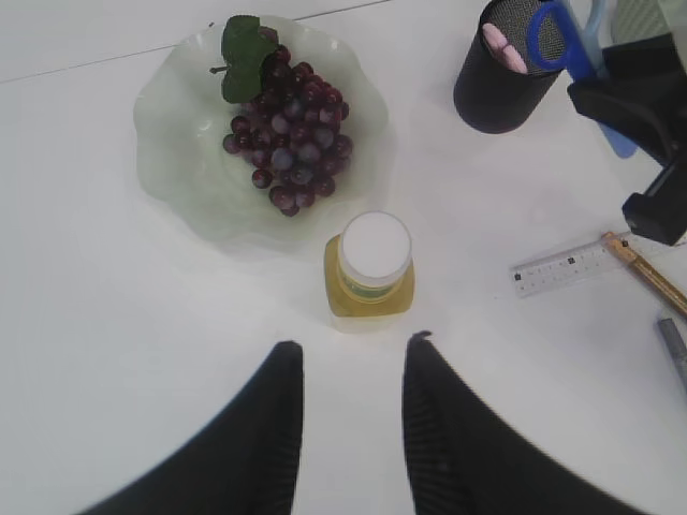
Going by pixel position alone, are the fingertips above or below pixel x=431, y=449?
Above
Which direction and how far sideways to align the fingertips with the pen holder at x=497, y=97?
Right: 129 mm
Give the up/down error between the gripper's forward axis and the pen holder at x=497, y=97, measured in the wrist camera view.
Up: 23 mm
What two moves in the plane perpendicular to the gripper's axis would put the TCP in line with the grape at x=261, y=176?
Left: 79 mm and down: 44 mm
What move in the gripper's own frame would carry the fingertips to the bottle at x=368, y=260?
Right: 10 mm, down: 37 mm and forward: 156 mm
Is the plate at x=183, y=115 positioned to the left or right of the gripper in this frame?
Left
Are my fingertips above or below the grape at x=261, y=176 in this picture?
Below
